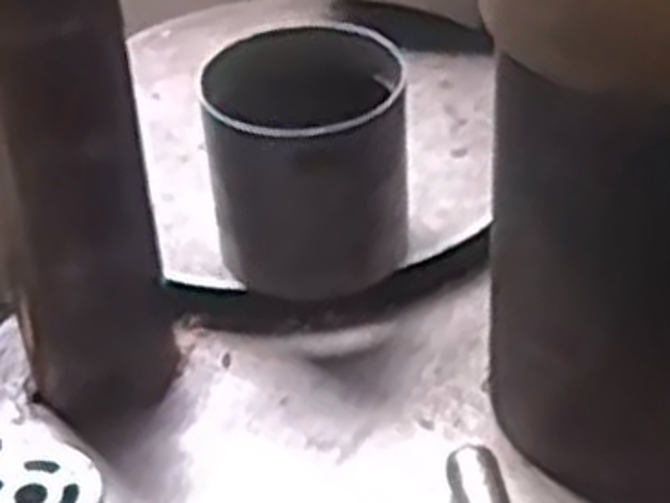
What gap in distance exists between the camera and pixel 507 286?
1.736ft

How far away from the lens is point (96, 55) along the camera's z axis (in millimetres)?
498

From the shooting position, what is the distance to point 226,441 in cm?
56.8

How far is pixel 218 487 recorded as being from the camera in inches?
21.69

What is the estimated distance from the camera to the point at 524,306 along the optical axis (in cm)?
52.3

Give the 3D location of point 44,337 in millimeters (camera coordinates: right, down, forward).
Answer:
(-119, 35, 565)

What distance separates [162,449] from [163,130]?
20.8 cm

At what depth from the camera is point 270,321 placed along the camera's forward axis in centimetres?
61.7

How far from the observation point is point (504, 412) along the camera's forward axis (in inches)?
22.28

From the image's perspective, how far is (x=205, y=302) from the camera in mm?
615

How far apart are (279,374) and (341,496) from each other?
7.5cm

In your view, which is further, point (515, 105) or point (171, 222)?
point (171, 222)

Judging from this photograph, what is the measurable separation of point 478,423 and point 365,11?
31.4 cm

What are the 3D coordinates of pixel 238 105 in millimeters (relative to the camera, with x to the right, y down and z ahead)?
(-42, -64, 603)

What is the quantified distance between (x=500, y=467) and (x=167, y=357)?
0.503 feet

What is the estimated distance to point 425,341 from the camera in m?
0.61

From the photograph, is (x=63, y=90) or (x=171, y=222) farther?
(x=171, y=222)

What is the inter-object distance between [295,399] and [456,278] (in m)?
0.10

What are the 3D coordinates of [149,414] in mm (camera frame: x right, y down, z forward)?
(-80, 70, 593)

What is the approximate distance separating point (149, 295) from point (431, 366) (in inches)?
4.96
